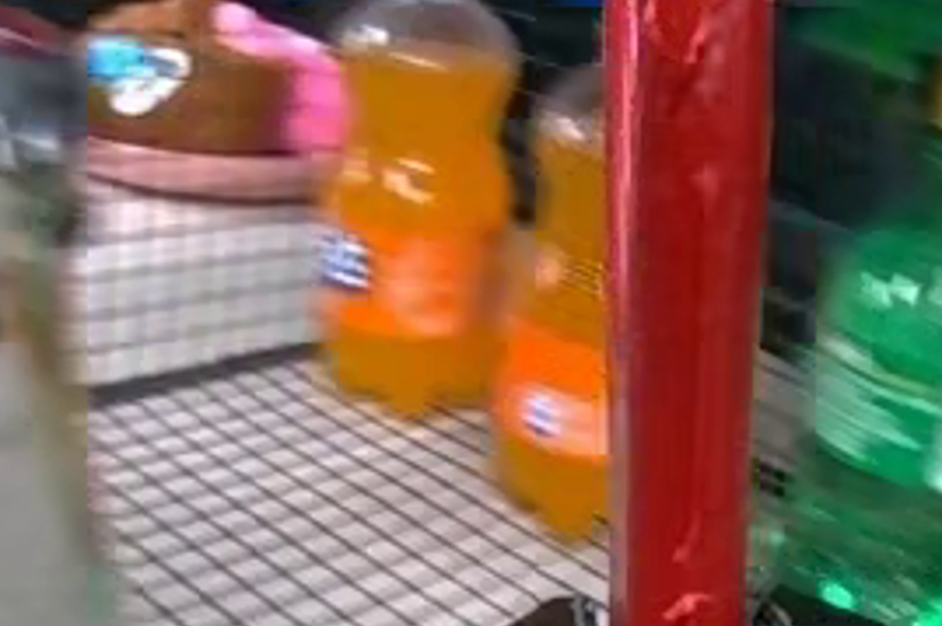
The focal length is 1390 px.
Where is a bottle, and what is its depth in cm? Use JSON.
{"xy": [432, 57], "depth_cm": 42.4}
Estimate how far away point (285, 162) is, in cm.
66.0
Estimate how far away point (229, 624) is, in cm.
35.5
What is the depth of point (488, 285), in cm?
45.6
